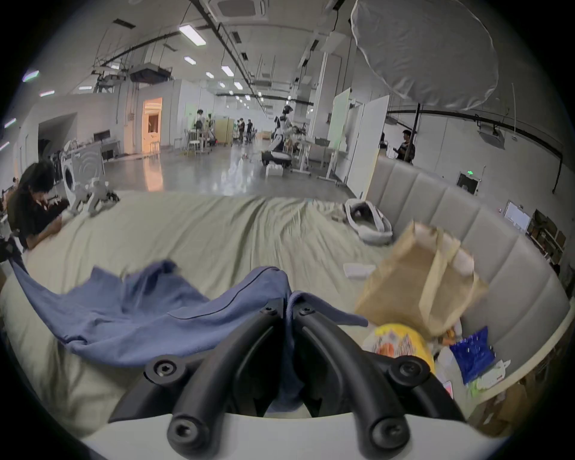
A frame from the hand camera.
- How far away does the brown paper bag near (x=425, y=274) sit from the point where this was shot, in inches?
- ~8.9 in
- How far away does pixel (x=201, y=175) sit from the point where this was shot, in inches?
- ~114.1 in
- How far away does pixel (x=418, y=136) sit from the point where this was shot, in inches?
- ~206.0 in
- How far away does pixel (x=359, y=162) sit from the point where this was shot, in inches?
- ~106.3 in
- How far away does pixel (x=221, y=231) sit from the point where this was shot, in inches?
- ~22.6 in
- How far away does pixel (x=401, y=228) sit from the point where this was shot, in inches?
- ~25.0 in
